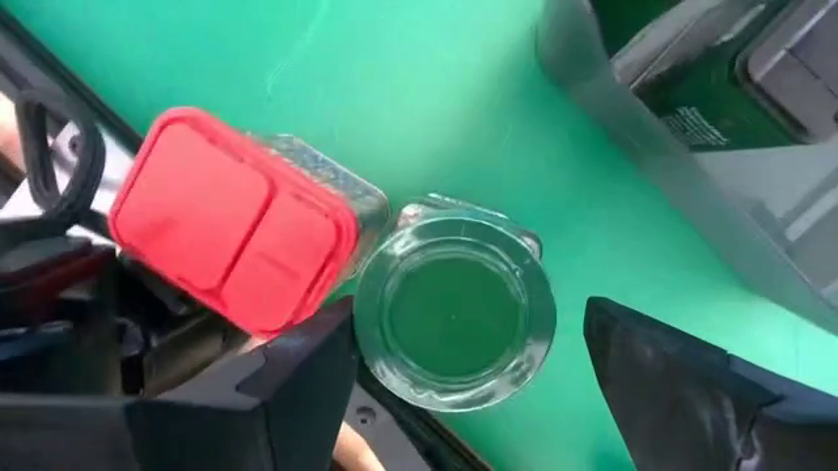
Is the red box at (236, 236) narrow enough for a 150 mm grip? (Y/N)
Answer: Y
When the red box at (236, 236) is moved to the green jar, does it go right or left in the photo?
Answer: right
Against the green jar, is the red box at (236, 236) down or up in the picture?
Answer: up
